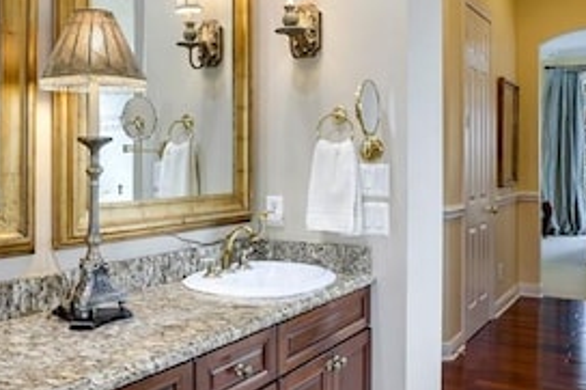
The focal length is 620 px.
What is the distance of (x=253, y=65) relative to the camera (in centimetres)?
262

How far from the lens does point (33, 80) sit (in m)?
1.71

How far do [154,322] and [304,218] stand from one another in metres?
1.03

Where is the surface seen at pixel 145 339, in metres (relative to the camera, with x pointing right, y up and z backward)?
(-0.37, -0.35, -1.51)

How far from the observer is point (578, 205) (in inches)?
414

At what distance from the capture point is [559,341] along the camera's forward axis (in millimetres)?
4503

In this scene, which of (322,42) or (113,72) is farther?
(322,42)

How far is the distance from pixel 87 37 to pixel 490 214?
13.2ft

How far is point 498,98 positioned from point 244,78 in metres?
3.35

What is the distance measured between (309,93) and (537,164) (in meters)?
4.15

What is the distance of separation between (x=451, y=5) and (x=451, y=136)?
2.89ft

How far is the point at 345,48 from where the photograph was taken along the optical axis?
8.03 ft

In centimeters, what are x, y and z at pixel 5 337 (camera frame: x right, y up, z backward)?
(-71, -35, -149)

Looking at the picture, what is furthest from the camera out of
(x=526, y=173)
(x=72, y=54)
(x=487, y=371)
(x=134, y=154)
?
(x=526, y=173)

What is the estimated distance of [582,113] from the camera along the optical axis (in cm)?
1052

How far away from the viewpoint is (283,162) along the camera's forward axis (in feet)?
8.59

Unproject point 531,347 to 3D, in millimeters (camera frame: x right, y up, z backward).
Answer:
(1595, -1025, -4364)

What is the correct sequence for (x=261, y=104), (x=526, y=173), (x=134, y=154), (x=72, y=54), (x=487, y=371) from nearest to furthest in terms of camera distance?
(x=72, y=54) → (x=134, y=154) → (x=261, y=104) → (x=487, y=371) → (x=526, y=173)

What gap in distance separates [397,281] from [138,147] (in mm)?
1084

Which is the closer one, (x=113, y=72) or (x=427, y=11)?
(x=113, y=72)

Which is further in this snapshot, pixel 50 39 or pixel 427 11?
pixel 427 11

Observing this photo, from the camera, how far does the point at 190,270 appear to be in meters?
2.33

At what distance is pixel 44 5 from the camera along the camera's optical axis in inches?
69.0
